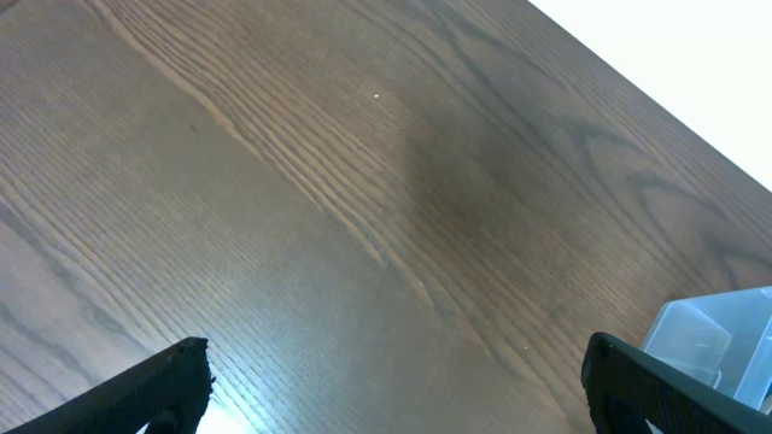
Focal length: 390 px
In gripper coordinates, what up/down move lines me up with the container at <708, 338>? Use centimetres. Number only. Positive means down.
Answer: 21.0
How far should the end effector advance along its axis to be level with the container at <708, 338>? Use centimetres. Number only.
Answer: 22.8
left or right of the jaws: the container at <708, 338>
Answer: right
